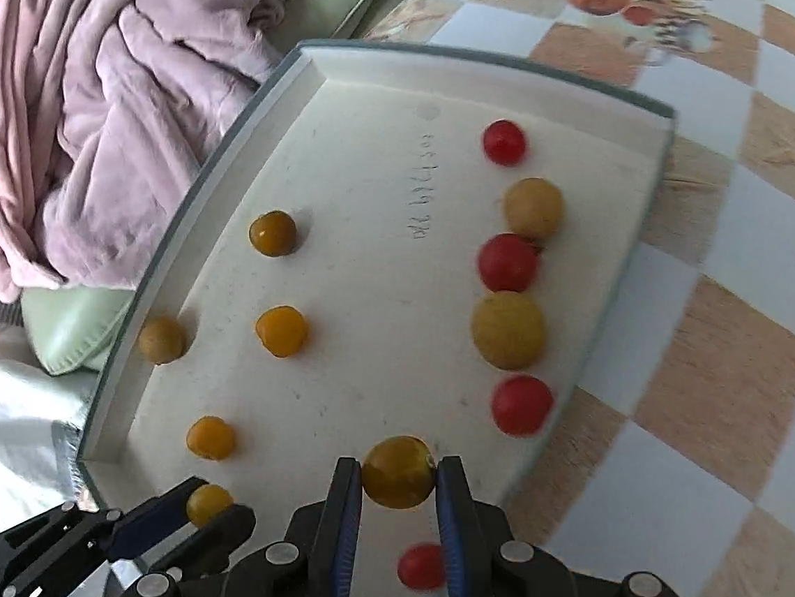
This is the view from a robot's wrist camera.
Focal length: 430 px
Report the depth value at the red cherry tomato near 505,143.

156 mm

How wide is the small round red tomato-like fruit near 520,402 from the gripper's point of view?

20 mm

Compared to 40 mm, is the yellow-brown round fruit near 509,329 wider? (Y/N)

N

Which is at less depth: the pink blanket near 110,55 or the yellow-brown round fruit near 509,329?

The yellow-brown round fruit

